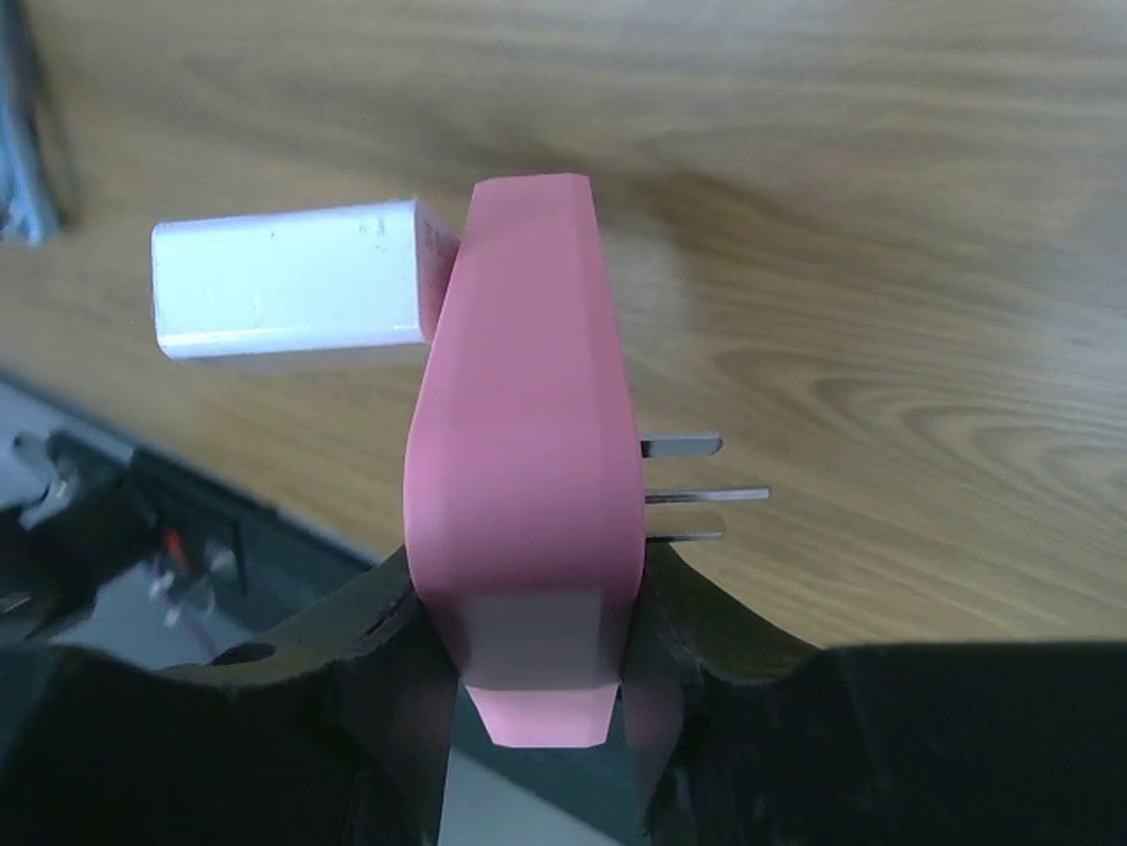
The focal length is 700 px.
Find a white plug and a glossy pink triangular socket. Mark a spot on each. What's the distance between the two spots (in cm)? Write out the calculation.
White plug: at (326, 286), depth ≈ 13.2 cm
Glossy pink triangular socket: at (522, 485), depth ≈ 9.3 cm
Offset across the image ≈ 5.3 cm
Depth offset = 13.2 - 9.3 = 3.9 cm
Straight-line distance = √(offset across the image² + depth offset²) = √(5.3² + 3.9²) = 6.6 cm
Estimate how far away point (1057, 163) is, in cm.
17.8
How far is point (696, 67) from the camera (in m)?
0.208
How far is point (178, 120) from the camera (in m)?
0.319
